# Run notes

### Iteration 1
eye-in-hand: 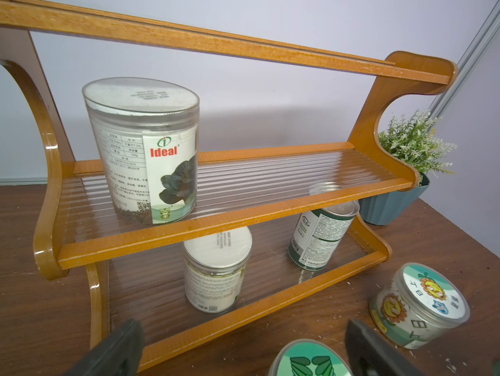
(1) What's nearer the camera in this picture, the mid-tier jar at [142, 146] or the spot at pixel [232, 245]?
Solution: mid-tier jar at [142, 146]

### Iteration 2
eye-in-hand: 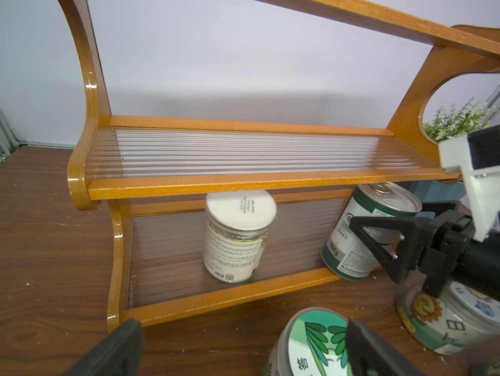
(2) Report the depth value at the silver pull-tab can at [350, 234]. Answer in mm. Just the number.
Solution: 285
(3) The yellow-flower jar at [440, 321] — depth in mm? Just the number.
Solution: 259
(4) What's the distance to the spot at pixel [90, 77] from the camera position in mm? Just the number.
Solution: 186

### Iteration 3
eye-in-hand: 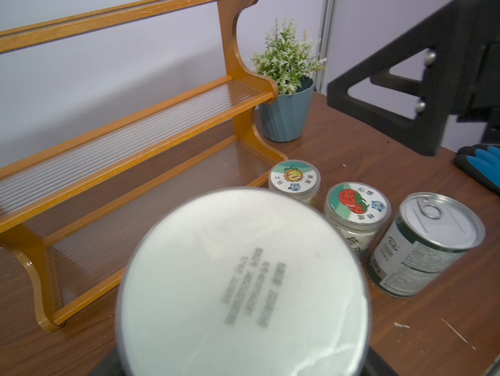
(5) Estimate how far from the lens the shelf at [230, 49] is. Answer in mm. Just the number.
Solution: 444
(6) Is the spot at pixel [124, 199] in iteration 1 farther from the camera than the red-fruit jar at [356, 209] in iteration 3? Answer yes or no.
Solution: no
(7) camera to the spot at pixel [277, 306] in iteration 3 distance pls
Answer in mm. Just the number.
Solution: 63
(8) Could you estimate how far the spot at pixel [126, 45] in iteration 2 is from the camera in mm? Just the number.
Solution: 408
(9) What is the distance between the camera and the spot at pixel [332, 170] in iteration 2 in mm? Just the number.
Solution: 272
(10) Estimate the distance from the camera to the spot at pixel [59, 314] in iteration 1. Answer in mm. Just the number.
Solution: 254
